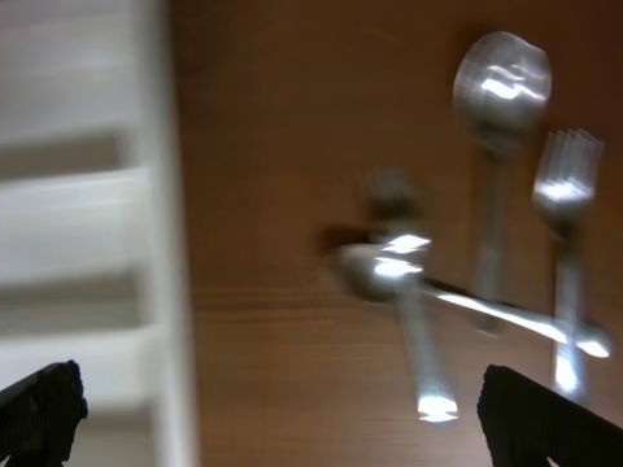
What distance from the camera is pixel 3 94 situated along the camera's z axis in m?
0.304

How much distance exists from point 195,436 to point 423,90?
304 millimetres

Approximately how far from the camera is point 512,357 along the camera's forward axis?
303 millimetres

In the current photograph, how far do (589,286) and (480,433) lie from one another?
126 mm

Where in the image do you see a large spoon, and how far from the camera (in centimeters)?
(497, 90), 29.4 centimeters

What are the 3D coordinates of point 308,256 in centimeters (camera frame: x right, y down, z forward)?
(-0.3, 1.6, 30.5)

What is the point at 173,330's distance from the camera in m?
0.311

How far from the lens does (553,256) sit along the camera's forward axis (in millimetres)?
298

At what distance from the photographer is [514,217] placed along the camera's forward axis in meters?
0.298

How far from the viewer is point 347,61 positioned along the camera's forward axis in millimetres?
296

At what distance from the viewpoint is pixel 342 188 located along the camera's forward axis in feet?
0.988

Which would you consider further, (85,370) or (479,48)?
(85,370)

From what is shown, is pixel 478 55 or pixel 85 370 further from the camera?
pixel 85 370

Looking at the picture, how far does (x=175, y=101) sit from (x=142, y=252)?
0.115m

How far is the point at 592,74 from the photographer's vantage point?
0.291 meters

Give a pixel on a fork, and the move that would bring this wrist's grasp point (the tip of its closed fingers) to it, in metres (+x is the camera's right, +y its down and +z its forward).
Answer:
(563, 195), offset (0.177, -0.060, 0.201)

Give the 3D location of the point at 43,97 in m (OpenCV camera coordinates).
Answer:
(-0.205, -0.104, 0.303)

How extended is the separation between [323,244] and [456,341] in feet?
0.376
